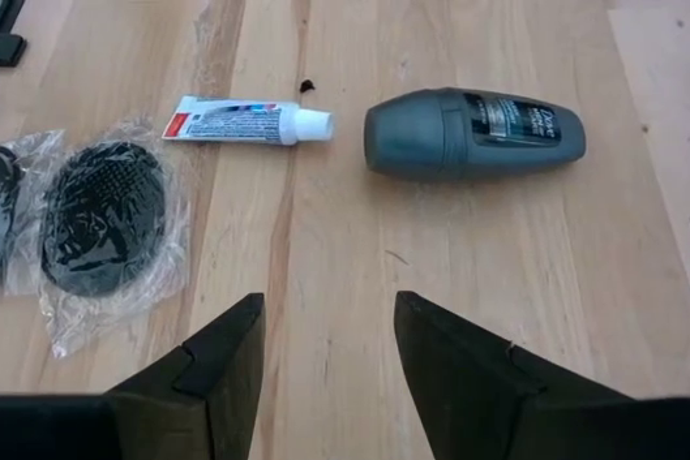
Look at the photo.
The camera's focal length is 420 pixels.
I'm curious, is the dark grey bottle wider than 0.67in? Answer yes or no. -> yes
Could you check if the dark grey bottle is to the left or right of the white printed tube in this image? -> right
